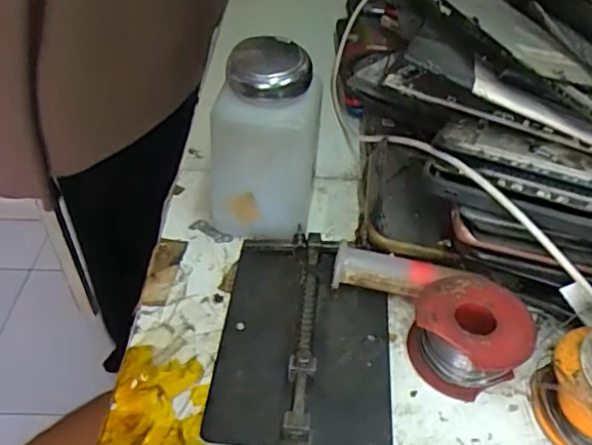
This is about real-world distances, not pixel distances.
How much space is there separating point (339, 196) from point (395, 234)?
0.216 ft

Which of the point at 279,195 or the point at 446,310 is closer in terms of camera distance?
the point at 446,310

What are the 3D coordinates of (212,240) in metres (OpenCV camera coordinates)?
(-0.048, 0.010, 0.329)

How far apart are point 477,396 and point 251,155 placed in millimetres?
155

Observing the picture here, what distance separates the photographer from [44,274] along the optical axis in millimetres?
1631

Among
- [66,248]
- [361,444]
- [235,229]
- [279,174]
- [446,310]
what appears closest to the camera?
[361,444]

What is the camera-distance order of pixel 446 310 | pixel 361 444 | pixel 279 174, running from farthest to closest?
1. pixel 279 174
2. pixel 446 310
3. pixel 361 444

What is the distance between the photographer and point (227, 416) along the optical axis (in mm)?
244

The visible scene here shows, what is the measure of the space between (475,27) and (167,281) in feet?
0.682

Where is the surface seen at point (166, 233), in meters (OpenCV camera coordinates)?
(-0.074, 0.006, 0.331)

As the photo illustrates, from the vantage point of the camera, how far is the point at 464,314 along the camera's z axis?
0.262 meters

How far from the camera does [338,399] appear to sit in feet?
0.830

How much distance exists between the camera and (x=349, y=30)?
0.483m

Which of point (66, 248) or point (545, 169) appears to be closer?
point (545, 169)

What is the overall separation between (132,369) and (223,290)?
0.062 m

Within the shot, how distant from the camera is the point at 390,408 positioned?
9.86 inches

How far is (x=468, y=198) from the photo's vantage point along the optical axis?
289 mm

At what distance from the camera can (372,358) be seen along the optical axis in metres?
0.269

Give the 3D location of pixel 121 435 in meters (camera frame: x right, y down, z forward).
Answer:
(-0.072, 0.088, 0.239)

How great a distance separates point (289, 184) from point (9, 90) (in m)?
0.733

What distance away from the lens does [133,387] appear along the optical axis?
0.836ft

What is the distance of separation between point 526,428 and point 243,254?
16.2cm
